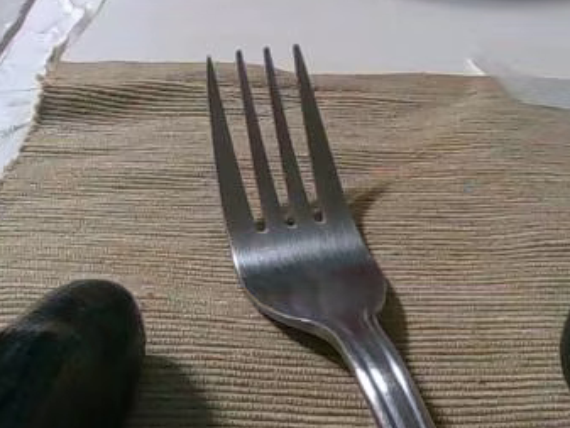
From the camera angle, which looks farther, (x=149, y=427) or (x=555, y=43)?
(x=555, y=43)

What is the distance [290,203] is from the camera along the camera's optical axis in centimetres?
14.3

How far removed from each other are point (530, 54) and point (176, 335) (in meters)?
0.150

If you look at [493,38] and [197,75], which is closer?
[197,75]

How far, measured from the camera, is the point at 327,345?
114mm

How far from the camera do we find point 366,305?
0.389 ft

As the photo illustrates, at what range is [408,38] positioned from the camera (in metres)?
0.218

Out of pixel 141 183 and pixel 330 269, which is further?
pixel 141 183

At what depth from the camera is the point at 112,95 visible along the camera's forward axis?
0.179 meters

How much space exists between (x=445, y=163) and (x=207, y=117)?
0.060 metres

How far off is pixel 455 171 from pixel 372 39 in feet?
0.249

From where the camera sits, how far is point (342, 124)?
171 mm

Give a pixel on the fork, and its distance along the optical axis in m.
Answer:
[320, 274], 0.125 m

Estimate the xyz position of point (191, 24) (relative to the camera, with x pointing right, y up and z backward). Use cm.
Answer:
(-3.0, 6.0, -22.2)

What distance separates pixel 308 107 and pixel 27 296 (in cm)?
8.3

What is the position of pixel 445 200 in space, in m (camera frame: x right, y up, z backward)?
(0.035, 0.003, -0.147)

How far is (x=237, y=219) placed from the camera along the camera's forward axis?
138 mm

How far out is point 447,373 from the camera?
110 millimetres
